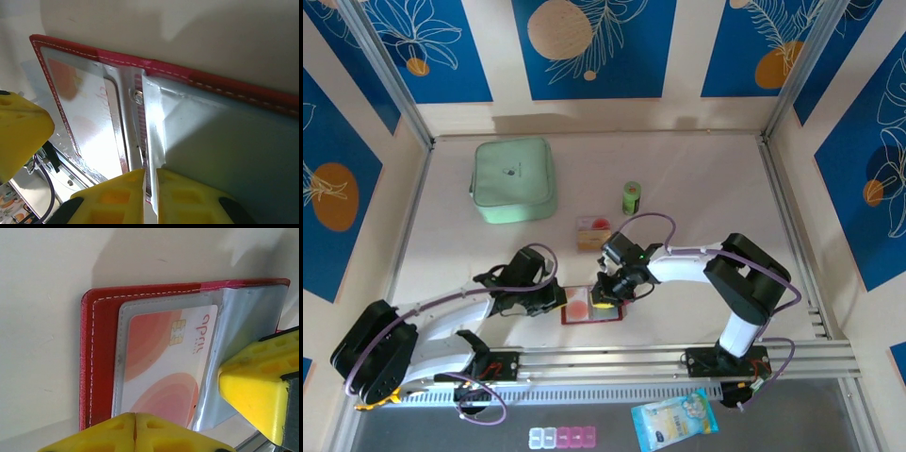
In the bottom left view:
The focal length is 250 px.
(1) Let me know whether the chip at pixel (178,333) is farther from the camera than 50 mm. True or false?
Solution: true
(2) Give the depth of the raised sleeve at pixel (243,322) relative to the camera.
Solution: Its depth is about 147 mm.
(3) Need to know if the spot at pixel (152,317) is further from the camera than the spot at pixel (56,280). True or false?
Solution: true
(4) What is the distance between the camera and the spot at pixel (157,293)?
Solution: Maybe 96 mm.
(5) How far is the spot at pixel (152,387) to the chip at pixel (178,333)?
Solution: That's roughly 27 mm.
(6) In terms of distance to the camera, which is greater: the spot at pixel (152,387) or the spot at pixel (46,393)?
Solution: The spot at pixel (152,387), it's more distant.
